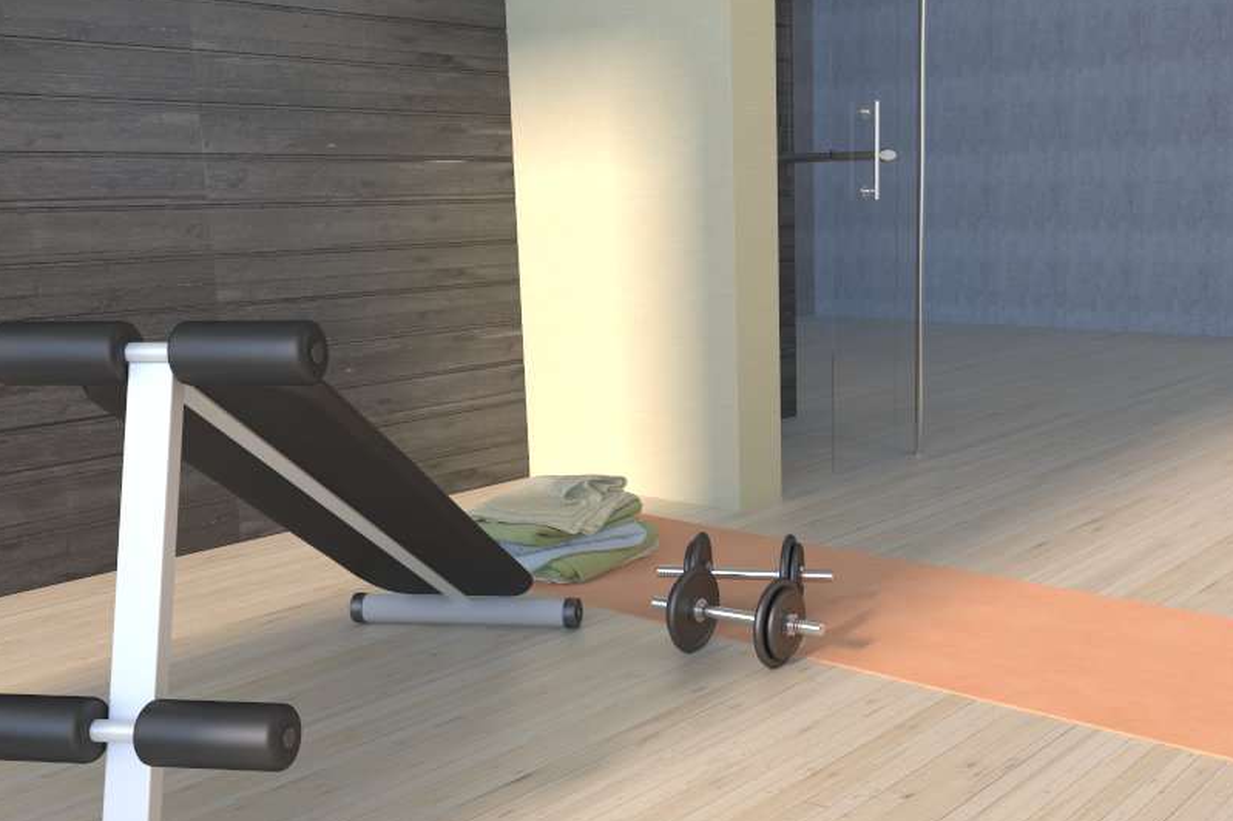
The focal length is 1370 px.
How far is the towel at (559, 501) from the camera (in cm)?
339.2
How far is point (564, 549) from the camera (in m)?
3.364
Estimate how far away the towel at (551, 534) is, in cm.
340.3
